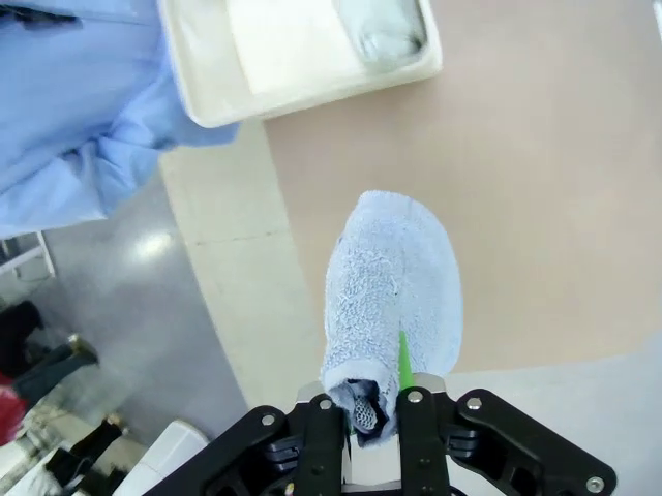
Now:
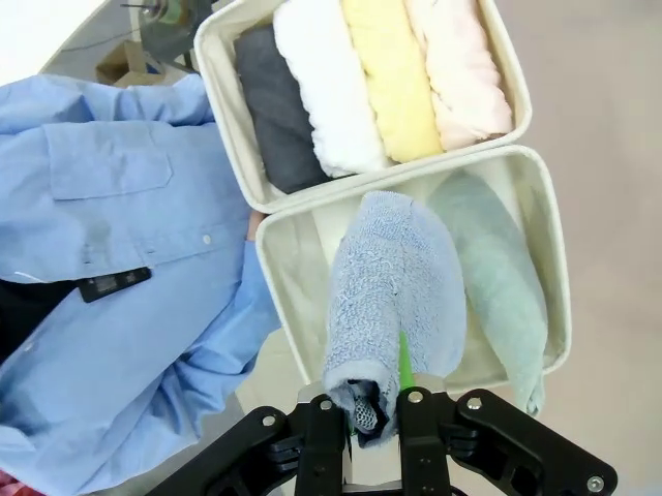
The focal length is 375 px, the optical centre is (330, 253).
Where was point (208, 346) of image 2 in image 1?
[123, 114]
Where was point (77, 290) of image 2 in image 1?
[20, 22]
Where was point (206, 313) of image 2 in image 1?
[124, 77]
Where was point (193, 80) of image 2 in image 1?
out of view
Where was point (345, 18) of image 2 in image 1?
out of view
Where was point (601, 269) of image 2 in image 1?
[503, 36]
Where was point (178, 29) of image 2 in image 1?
out of view
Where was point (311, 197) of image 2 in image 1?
out of view
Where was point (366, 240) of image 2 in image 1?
moved
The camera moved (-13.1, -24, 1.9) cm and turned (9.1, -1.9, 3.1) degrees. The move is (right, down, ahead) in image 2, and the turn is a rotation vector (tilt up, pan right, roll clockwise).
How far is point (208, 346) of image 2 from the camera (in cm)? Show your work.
Same point in image 1: (123, 114)
Lens distortion: too large to triangulate
Estimated depth ≈ 49.1 cm
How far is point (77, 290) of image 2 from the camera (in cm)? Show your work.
Same point in image 1: (20, 22)
Lens distortion: too large to triangulate
Estimated depth ≈ 29.3 cm
